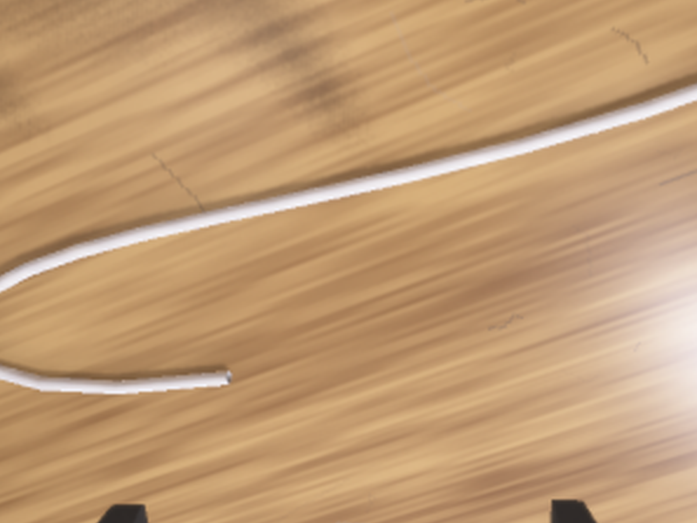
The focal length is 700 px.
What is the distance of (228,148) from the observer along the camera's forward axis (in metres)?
0.16

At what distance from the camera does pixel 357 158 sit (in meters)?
0.15

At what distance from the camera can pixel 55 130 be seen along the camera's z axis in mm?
159

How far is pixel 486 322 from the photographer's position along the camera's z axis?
167 millimetres

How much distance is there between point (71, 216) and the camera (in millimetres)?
168

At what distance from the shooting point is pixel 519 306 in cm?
16.4

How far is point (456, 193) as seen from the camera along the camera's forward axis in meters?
0.15

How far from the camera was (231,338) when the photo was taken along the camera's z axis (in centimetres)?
17.7
